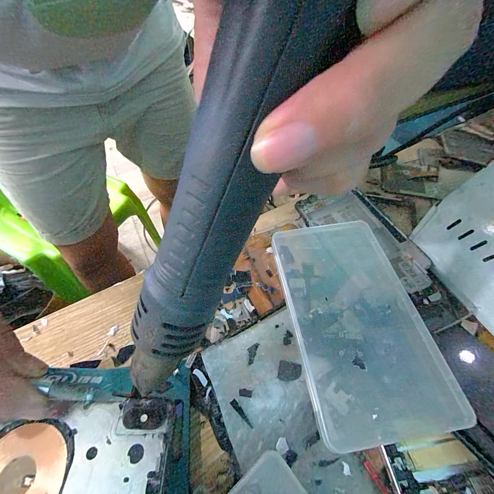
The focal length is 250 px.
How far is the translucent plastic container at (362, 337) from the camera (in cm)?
21.9
